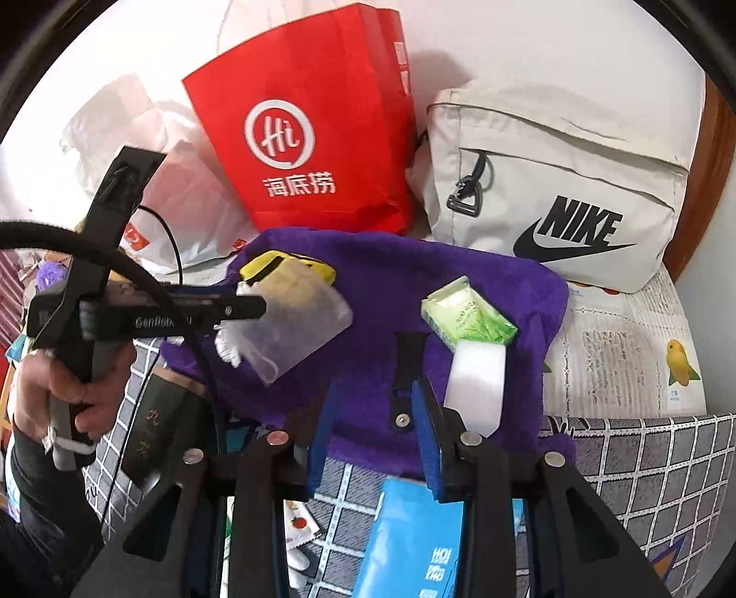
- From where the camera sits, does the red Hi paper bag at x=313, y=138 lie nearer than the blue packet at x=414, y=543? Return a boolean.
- false
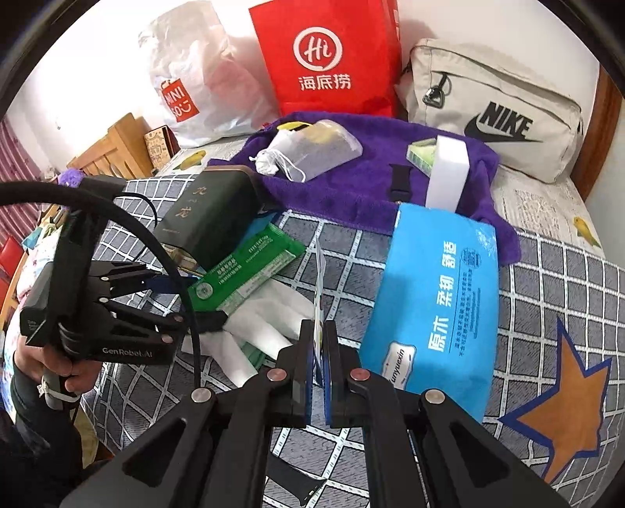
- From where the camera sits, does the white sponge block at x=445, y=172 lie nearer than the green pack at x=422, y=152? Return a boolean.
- true
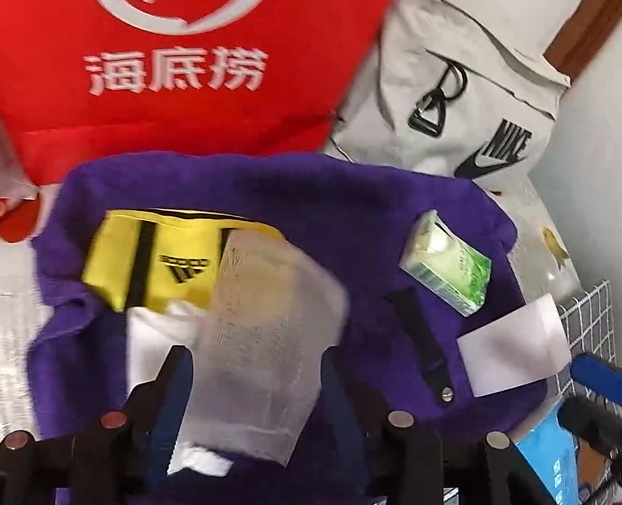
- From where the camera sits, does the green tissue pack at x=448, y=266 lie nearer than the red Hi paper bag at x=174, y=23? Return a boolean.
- false
